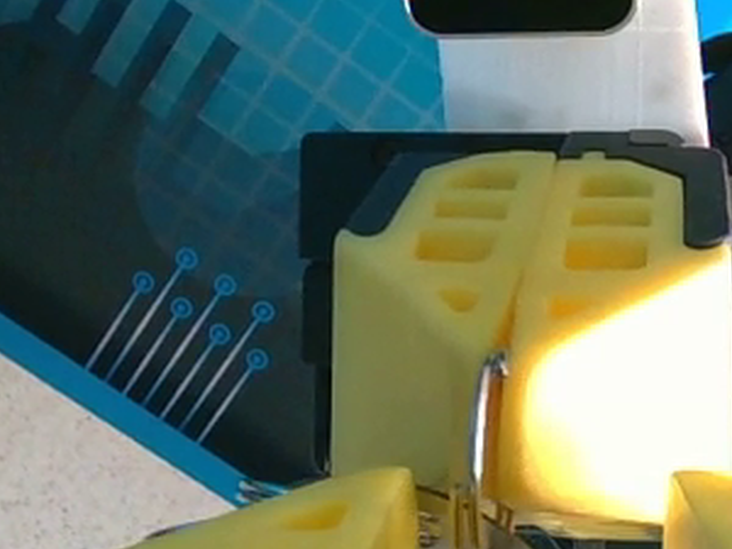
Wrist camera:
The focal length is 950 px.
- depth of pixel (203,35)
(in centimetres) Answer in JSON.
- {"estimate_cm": 72.4}
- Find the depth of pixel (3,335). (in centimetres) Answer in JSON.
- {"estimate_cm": 82.6}
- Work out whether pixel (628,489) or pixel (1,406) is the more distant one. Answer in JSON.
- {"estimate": "pixel (1,406)"}
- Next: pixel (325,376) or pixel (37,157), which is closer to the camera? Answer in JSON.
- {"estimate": "pixel (325,376)"}
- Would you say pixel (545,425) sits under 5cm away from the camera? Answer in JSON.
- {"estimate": false}
